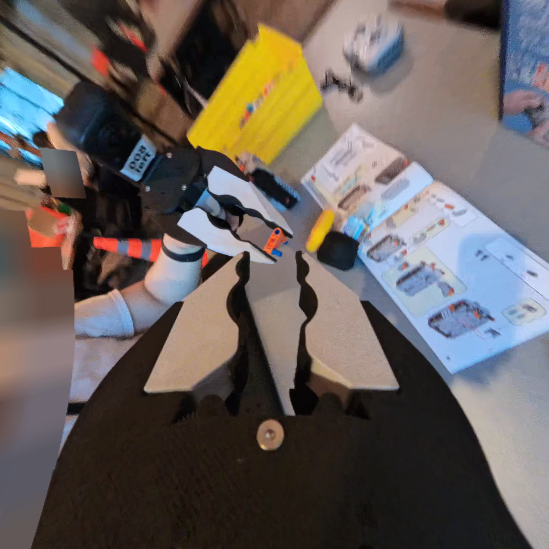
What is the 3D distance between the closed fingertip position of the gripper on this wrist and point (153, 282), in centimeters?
35.4

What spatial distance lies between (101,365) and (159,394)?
405mm

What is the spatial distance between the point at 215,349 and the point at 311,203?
37.1 centimetres

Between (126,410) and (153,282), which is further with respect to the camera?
(153,282)

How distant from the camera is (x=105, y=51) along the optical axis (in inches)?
58.03

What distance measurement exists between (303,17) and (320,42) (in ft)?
6.854

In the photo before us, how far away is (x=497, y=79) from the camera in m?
0.270

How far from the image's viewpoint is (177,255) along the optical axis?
36.1cm

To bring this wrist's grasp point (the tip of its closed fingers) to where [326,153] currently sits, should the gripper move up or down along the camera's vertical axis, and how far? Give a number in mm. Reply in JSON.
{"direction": "up", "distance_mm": 204}

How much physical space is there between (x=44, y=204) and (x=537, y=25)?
4104mm

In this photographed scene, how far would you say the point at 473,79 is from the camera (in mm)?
286

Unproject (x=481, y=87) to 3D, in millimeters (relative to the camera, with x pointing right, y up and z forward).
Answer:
(250, 225, 278)

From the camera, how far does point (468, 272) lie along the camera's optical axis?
241 mm

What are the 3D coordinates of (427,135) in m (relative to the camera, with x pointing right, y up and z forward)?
(0.203, 0.183, 0.305)

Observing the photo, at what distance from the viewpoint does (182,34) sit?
3.811 feet

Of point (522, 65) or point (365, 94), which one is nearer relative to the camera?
point (522, 65)

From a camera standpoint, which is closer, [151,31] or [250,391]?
[250,391]

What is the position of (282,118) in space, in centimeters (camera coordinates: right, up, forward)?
(1.5, 29.5, 43.5)

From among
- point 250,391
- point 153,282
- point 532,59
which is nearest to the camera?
point 532,59

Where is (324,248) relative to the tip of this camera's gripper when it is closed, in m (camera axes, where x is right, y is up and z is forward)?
(0.069, 0.021, 0.155)

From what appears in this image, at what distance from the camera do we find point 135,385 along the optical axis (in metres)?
0.064

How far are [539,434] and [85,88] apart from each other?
42.8 cm

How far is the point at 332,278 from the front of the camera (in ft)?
0.357

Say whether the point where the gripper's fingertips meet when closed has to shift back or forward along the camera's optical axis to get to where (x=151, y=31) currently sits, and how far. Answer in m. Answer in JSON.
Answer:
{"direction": "forward", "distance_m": 1.341}

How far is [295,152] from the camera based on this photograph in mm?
464

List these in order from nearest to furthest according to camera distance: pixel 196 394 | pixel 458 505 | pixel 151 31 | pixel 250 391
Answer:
pixel 458 505 → pixel 196 394 → pixel 250 391 → pixel 151 31

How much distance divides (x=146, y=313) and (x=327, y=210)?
381 mm
